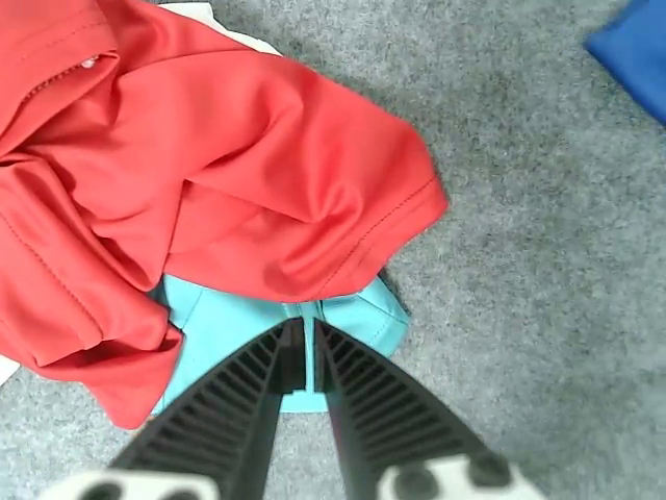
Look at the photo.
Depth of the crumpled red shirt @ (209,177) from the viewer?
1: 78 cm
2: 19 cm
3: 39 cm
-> 2
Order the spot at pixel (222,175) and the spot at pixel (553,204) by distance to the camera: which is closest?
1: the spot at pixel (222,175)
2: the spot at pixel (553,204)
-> 1
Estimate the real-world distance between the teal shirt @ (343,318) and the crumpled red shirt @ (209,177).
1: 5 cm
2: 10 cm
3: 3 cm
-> 2
